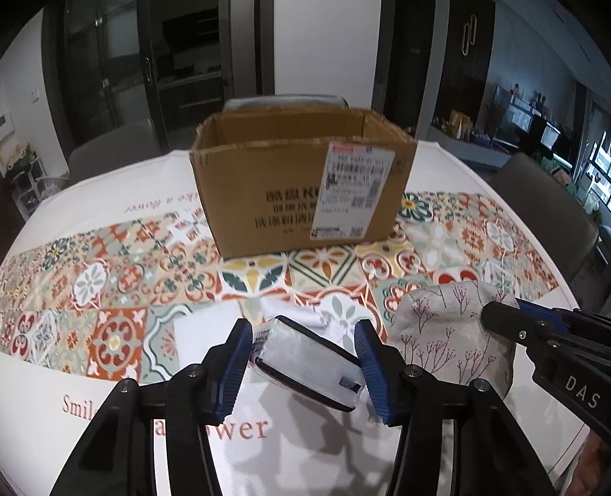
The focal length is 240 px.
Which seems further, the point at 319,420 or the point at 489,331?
the point at 319,420

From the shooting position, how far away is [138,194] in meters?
0.426

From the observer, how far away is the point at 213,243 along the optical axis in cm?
32.3

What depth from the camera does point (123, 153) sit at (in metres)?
0.544

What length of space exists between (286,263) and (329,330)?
0.101 metres

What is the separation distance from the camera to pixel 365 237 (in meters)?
0.318

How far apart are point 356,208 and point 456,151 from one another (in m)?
2.386

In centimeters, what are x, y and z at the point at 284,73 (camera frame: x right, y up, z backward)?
(-11.3, 96.6, -109.2)

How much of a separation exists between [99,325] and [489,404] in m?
0.374

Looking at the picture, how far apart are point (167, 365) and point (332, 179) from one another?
0.258 metres

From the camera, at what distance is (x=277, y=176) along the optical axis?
227 millimetres

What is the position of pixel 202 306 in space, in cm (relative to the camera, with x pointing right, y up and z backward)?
(-11.7, -6.6, -25.3)

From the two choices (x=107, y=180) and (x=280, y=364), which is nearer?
(x=280, y=364)

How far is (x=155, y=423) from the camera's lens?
15.5 cm

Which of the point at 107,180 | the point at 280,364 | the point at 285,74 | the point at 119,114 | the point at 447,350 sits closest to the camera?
the point at 280,364

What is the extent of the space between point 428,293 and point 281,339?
0.338ft

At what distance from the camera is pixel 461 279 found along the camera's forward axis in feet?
0.946

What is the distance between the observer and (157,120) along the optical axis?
117.9 centimetres

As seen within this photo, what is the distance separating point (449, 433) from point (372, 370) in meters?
0.180

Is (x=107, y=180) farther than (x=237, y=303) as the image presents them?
Yes

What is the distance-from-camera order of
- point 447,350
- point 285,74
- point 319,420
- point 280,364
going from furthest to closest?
point 285,74 > point 319,420 > point 447,350 > point 280,364

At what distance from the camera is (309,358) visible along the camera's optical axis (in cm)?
9.6

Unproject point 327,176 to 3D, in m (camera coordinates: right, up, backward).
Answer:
(0.022, 0.072, -0.238)
